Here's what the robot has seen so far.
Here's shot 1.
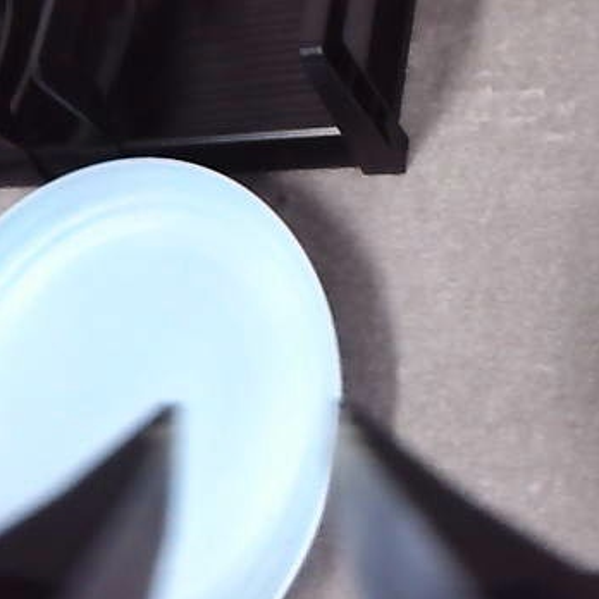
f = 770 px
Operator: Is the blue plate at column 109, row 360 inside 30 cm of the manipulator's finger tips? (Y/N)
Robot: Y
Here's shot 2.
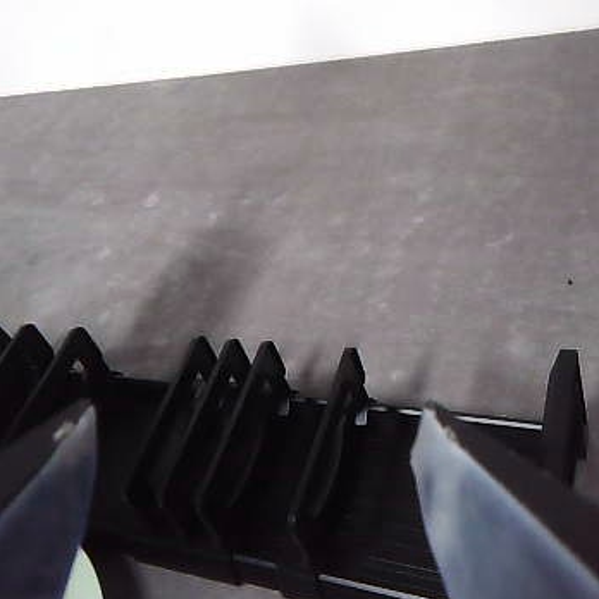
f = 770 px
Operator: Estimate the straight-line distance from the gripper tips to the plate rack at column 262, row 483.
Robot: 34.9 cm
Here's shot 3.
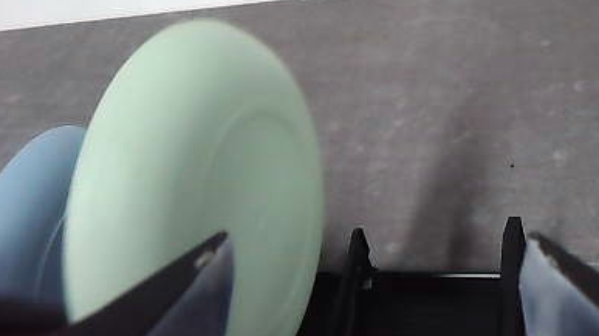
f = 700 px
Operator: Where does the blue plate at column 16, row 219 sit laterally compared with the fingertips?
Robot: 21.4 cm to the left
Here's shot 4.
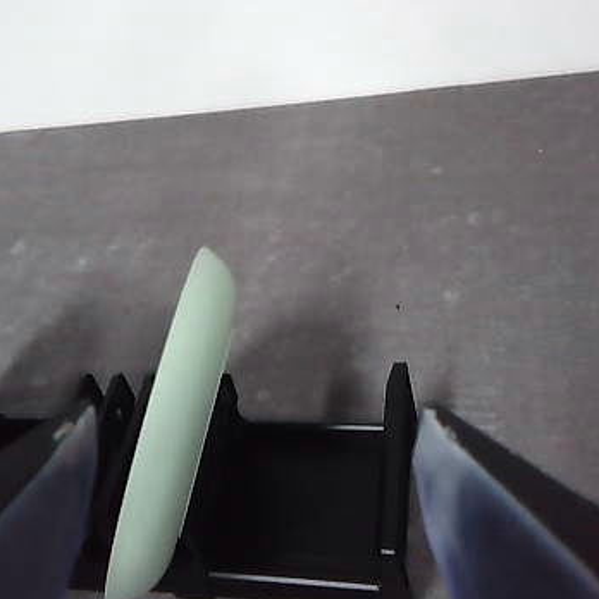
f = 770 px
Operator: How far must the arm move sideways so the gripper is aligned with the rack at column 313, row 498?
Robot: 0.6 cm to the right
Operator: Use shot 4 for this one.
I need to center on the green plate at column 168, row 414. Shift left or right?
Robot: Left
